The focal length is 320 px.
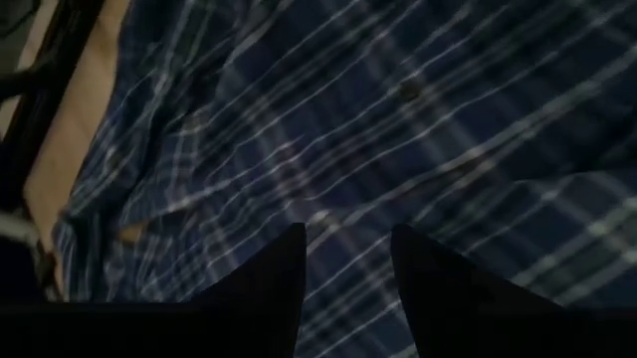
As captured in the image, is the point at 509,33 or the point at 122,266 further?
the point at 122,266

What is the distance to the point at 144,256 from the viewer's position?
33.9 centimetres

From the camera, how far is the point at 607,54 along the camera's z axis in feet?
0.534

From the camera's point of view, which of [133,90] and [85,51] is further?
[85,51]

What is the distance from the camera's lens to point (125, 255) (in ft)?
1.172

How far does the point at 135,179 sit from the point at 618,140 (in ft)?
1.293

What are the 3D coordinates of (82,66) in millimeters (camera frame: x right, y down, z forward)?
(-340, -164, 456)

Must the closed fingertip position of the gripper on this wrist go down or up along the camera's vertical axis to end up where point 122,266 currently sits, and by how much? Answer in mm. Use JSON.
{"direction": "down", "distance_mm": 78}

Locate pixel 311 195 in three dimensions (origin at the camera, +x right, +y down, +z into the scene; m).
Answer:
(-0.007, 0.011, 0.241)

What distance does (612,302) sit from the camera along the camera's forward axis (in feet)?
0.506

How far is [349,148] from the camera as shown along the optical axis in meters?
0.226

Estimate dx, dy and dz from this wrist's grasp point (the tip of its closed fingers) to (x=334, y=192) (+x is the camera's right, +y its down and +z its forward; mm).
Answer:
(0, -10, 127)

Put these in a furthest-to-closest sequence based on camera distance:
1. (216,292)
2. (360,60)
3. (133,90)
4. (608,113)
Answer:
1. (133,90)
2. (360,60)
3. (608,113)
4. (216,292)

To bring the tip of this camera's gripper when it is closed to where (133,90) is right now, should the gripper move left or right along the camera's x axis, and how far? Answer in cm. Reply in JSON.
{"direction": "left", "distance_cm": 19.9}

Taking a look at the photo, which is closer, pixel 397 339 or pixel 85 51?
pixel 397 339

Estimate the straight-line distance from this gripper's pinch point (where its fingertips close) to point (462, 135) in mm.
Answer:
122

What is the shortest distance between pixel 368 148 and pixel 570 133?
0.113 m

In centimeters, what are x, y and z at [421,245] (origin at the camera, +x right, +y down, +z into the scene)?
(2.7, 1.7, 8.6)

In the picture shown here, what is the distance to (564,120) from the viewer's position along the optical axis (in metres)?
0.172

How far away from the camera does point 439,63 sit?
0.202 meters

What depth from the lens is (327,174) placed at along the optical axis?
0.234 meters

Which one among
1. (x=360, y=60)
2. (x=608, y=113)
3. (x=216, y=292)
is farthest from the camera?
(x=360, y=60)

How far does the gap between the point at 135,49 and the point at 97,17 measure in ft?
0.643

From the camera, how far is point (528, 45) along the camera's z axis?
0.180m

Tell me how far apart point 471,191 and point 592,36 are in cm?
10.0

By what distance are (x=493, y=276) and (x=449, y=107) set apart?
0.152 meters
